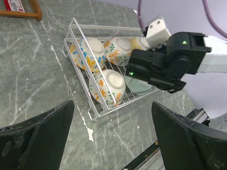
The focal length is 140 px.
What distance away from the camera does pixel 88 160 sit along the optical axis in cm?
35.6

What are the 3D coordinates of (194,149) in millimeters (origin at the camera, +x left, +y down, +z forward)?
(-39, 31, 68)

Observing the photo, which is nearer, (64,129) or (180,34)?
(64,129)

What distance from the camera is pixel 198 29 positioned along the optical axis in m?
0.699

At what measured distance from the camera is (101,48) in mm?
427

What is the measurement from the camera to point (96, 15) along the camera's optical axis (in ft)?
2.191

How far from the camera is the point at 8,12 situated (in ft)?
1.324

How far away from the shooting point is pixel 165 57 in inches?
12.51

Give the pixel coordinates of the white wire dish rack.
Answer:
(93, 113)

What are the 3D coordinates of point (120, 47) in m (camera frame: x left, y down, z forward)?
(-0.025, -0.127, 0.482)

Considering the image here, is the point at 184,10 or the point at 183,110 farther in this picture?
the point at 184,10

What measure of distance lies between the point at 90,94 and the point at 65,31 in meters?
0.271

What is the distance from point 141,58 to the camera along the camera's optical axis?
31.8 cm

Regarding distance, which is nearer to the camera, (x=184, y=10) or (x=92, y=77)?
(x=92, y=77)

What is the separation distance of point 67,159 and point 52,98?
0.159 metres

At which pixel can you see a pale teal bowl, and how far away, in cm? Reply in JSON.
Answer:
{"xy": [137, 86], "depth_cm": 46.7}

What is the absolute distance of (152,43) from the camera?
1.221 feet

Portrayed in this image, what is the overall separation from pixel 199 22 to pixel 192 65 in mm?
564

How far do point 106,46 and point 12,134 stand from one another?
459mm
